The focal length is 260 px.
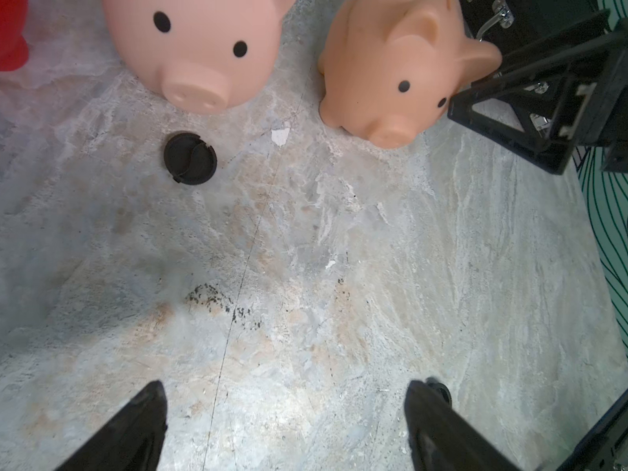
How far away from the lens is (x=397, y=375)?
0.253 meters

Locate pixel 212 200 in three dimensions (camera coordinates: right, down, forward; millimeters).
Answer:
(-78, -24, 193)

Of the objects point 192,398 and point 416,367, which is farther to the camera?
point 416,367

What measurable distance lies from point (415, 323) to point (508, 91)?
0.192m

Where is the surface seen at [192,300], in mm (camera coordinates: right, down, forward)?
(-86, 43, 175)

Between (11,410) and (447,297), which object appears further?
(447,297)

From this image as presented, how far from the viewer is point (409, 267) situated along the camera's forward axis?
0.282m

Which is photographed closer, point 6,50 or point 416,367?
point 6,50

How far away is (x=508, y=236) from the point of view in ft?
1.245

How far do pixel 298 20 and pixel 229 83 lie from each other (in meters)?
0.165

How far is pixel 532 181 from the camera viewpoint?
433 mm

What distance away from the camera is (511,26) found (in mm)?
381

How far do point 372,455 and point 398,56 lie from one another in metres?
0.289

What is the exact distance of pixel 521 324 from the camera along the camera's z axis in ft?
1.193

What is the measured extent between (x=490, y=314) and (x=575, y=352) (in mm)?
194

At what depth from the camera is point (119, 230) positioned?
0.524ft

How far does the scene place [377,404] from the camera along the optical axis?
0.779 feet

